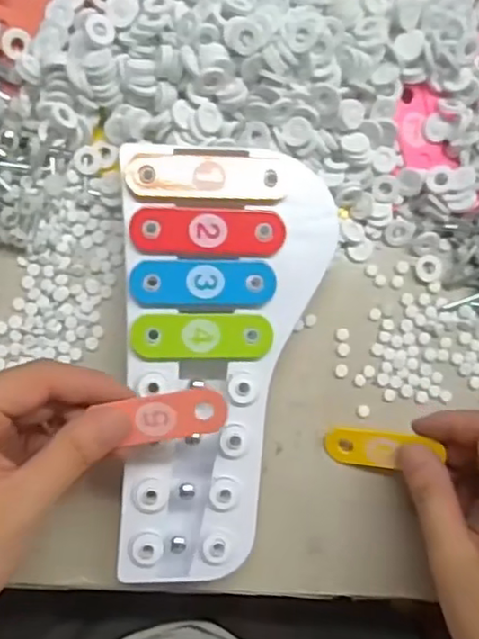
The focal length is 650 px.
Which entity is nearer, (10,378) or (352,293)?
(10,378)

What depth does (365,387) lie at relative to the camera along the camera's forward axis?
0.387 metres

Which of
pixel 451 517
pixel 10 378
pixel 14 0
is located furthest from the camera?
pixel 14 0

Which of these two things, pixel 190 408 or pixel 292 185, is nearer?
pixel 190 408

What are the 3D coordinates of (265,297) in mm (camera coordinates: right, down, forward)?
(13, -11, 347)

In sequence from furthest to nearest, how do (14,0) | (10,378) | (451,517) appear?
(14,0) → (451,517) → (10,378)

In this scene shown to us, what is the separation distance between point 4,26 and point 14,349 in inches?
6.93

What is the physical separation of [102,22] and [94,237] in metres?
0.112

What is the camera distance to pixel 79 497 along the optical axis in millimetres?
364

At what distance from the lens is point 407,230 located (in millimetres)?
395

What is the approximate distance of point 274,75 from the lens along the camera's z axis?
35.2 centimetres

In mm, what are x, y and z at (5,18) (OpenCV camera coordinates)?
(-128, -164, 361)

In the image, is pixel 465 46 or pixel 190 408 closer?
pixel 190 408

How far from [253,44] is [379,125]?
83 millimetres

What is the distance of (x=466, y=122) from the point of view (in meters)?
0.381

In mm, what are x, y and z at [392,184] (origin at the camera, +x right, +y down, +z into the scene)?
(88, -77, 389)

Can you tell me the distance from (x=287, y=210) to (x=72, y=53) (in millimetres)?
141

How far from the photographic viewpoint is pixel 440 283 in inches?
15.66

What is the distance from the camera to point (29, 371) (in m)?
0.280

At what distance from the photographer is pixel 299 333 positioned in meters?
0.388

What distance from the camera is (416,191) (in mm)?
390

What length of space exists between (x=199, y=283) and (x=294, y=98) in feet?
0.378

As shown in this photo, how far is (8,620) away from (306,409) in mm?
253
